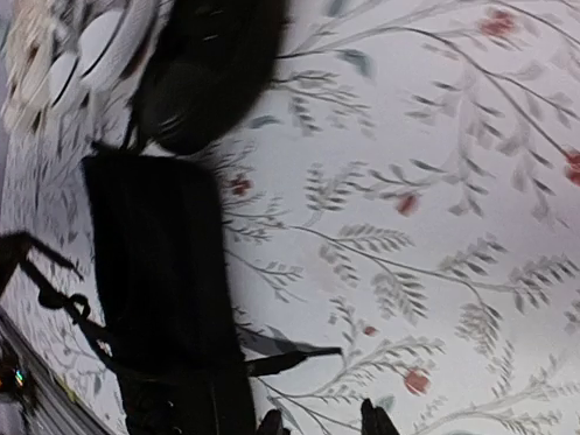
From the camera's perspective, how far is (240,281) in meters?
0.23

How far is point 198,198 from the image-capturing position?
0.740 feet

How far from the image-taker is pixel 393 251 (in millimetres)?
172

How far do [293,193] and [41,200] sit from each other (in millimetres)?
418

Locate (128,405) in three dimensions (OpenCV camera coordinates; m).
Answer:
(-0.098, 0.112, 0.208)

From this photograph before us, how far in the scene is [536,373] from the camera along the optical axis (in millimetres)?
129

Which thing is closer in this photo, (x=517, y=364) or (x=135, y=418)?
(x=517, y=364)

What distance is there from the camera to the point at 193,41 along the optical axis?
0.656ft

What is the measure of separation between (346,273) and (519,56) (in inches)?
5.01

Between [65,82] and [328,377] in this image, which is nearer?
[328,377]

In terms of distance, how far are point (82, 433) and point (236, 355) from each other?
31.6 centimetres

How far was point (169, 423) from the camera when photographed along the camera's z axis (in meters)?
0.20

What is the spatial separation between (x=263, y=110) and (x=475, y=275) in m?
0.15

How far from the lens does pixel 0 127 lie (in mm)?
670

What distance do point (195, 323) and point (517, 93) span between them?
19.2cm

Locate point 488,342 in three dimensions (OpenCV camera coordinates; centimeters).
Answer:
(8.0, 5.1, 14.3)

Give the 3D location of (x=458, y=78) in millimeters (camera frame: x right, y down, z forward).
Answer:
(73, -62, 157)

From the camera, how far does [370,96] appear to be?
18.4 centimetres

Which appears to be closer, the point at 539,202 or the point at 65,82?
the point at 539,202

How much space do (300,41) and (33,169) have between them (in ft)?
1.57

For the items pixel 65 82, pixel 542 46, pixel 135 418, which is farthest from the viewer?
pixel 65 82

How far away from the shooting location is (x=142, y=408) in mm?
201

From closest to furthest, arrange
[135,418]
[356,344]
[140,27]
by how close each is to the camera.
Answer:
[356,344], [135,418], [140,27]
